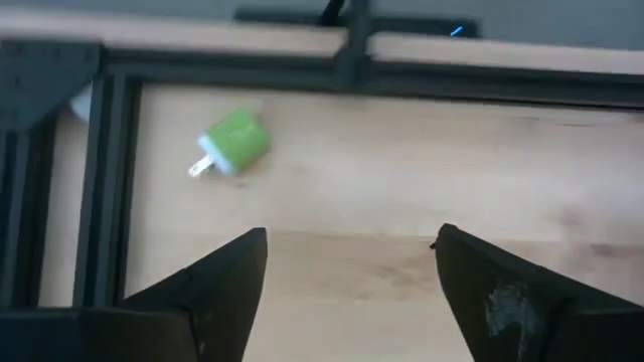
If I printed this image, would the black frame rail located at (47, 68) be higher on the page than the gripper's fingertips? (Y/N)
Y.
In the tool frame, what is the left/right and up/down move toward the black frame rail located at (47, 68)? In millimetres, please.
193 mm left / 54 mm up.
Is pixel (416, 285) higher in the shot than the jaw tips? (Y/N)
N.
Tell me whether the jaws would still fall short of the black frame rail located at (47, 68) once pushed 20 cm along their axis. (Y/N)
N.
